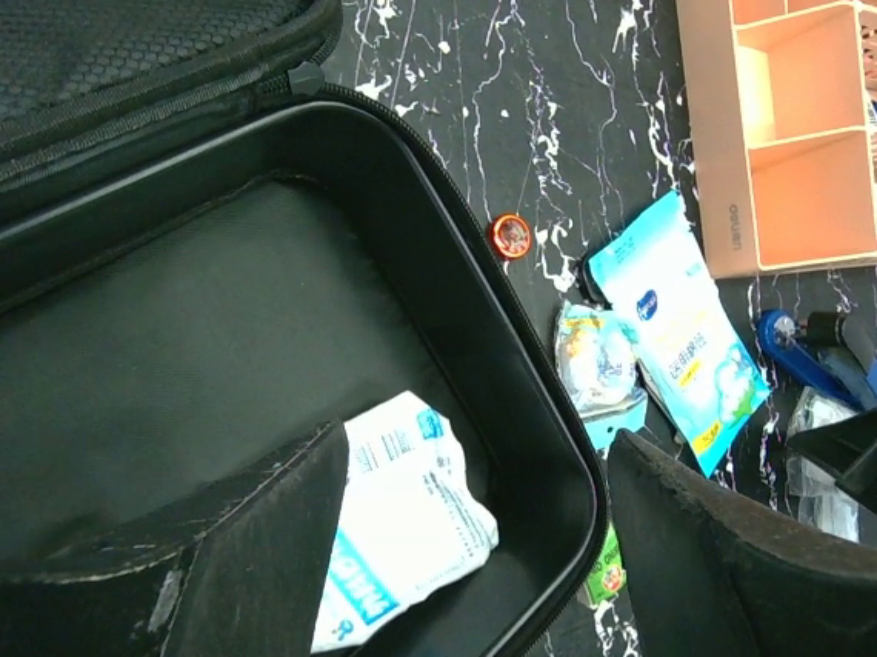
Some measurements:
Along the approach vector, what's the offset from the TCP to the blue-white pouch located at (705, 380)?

6.9 in

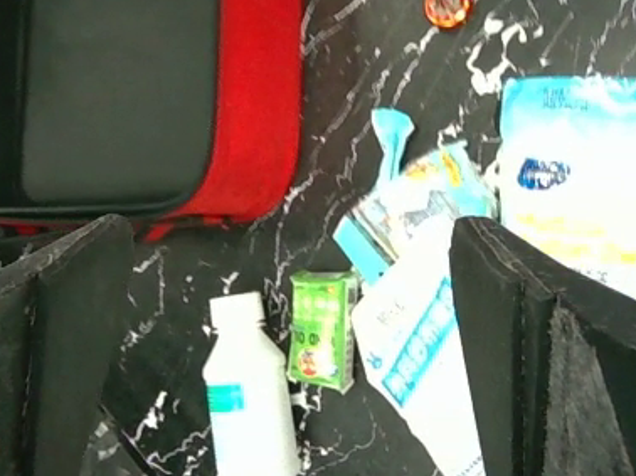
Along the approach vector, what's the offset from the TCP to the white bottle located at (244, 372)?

2.0 in

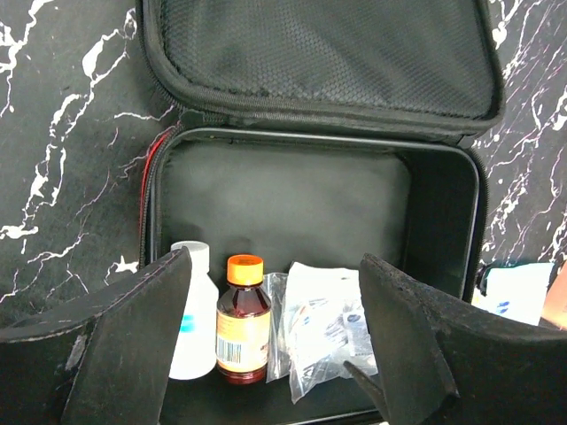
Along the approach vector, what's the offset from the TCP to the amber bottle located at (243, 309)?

1.4 in

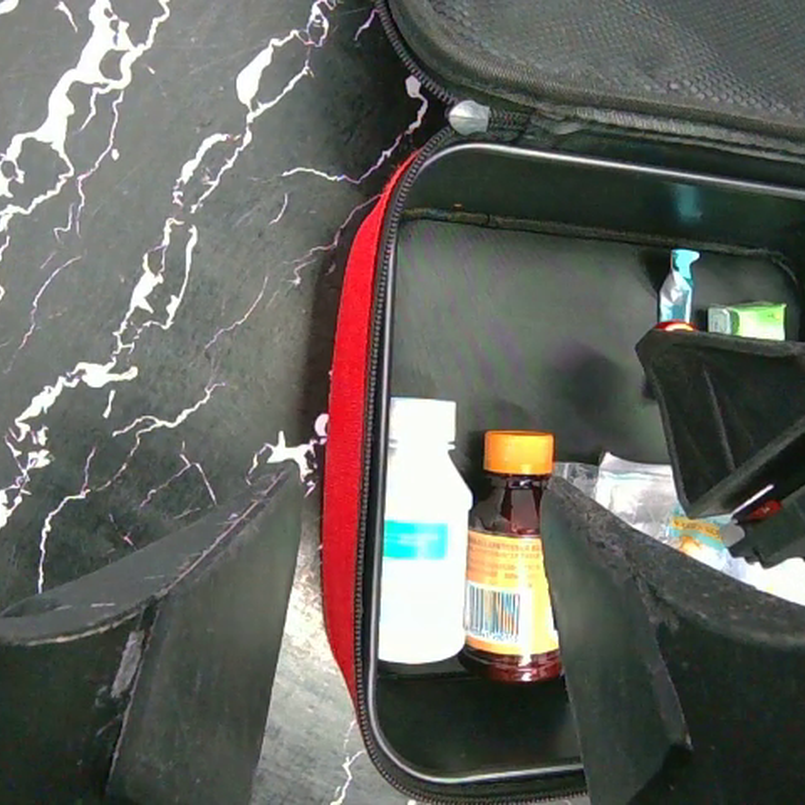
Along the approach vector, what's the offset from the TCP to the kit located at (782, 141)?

5.5 in

